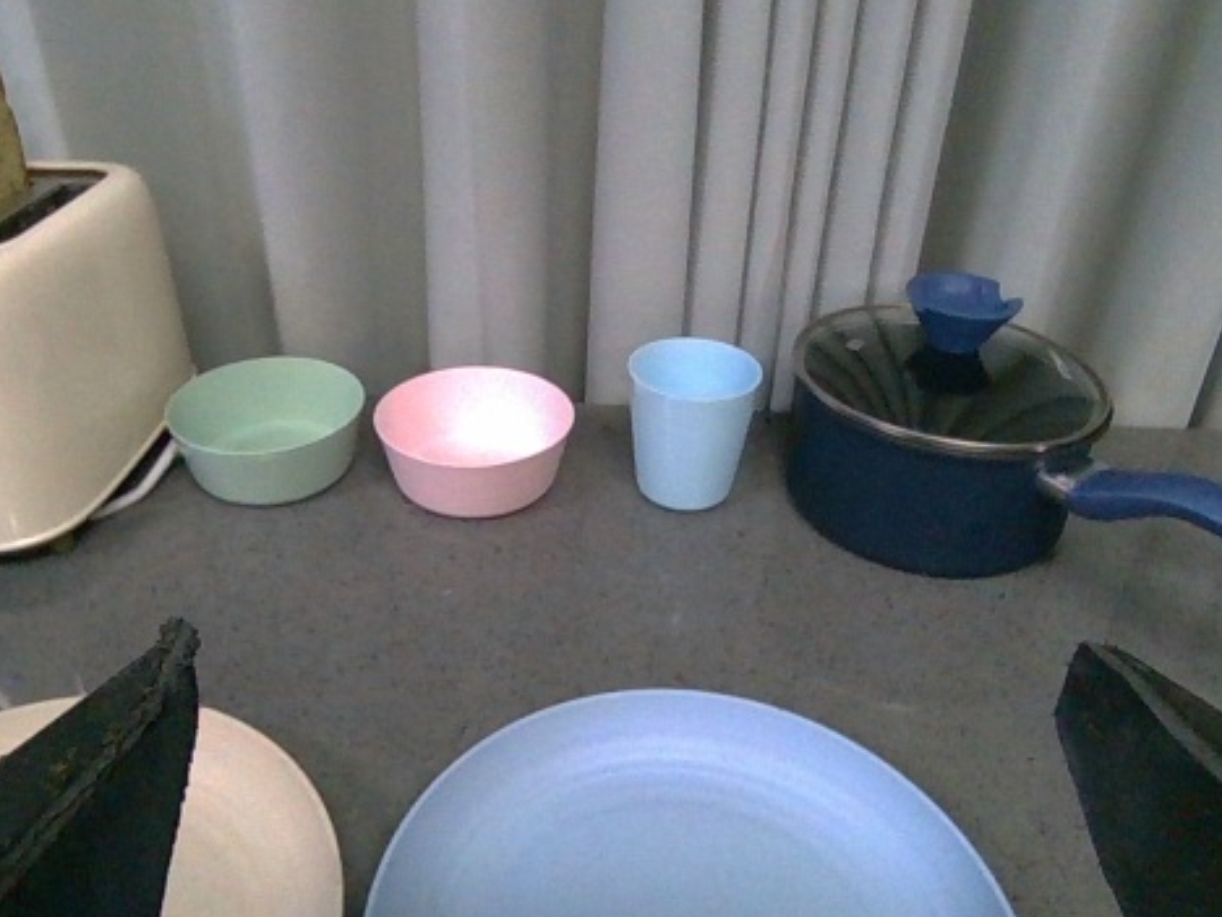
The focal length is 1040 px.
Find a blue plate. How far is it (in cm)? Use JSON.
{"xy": [693, 897], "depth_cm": 37.7}
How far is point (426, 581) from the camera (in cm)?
53.7
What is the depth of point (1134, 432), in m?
0.674
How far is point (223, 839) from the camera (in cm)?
38.7
